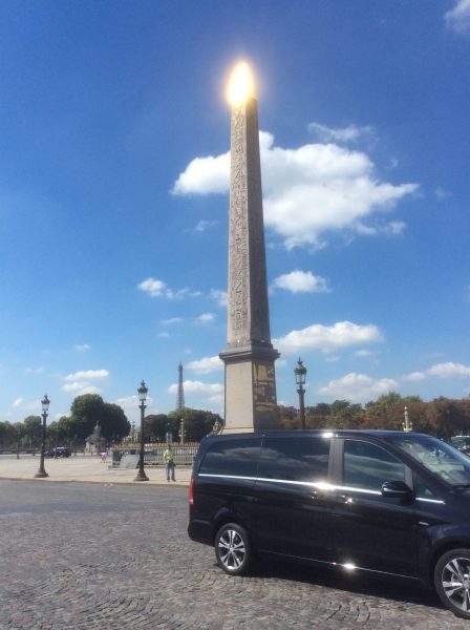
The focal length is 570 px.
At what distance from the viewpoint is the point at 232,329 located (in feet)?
77.0

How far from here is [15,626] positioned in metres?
5.58

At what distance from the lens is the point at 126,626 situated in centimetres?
549

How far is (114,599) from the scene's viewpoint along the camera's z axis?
6.52 m

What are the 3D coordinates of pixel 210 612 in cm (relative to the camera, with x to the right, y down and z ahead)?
(-25, 307, 589)

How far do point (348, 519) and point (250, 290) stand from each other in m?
17.4

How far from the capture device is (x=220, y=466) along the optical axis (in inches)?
322

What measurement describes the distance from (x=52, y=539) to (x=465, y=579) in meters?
7.91

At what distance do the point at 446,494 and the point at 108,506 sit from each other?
1268cm

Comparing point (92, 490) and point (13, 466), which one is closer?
point (92, 490)

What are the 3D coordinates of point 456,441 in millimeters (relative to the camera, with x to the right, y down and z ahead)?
(18779, 10699, 48375)

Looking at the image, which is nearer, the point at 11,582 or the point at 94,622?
the point at 94,622

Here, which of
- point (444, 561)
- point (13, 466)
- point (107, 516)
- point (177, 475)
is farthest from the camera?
point (13, 466)

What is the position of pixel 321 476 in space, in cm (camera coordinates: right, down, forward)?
(103, 191, 680)

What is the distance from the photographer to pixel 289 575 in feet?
24.4

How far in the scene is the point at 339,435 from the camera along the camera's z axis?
22.6ft

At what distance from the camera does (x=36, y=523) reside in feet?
43.0

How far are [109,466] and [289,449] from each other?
41.5 m

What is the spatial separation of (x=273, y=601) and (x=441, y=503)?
2127mm

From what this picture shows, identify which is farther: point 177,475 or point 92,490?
point 177,475

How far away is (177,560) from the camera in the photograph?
863 cm

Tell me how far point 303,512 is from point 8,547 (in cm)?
598

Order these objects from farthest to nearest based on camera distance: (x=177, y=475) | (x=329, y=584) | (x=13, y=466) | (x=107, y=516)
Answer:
(x=13, y=466) > (x=177, y=475) > (x=107, y=516) > (x=329, y=584)
